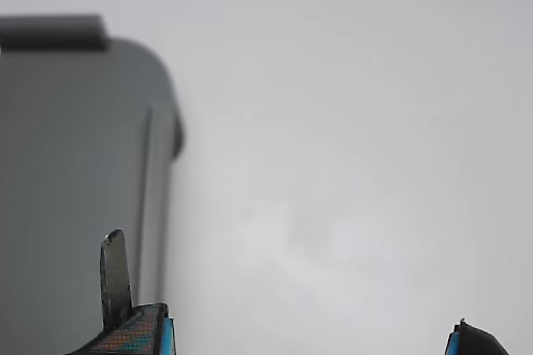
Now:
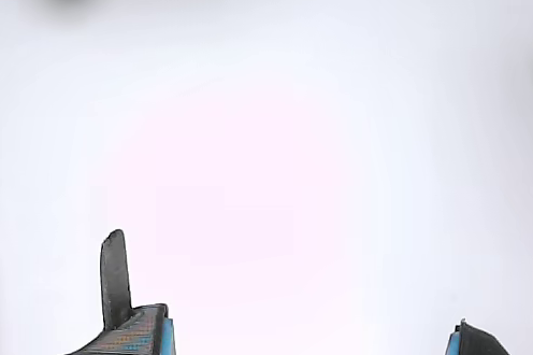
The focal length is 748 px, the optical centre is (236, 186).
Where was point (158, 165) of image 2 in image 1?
[392, 88]
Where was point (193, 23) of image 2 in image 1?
out of view
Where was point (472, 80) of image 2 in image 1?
out of view
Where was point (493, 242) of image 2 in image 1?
out of view
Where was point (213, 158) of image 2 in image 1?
[444, 95]
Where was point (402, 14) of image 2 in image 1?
out of view
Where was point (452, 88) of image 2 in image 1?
out of view
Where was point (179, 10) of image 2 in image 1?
out of view
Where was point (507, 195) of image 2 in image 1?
out of view
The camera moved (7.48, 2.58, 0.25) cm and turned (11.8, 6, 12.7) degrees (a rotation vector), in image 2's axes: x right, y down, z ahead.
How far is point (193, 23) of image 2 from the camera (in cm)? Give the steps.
Match in image 1: out of view, so can't triangulate
Depth by eye ~ 41.6 cm
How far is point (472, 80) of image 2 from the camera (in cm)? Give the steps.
Match in image 1: out of view, so can't triangulate
Depth by eye ~ 39.6 cm
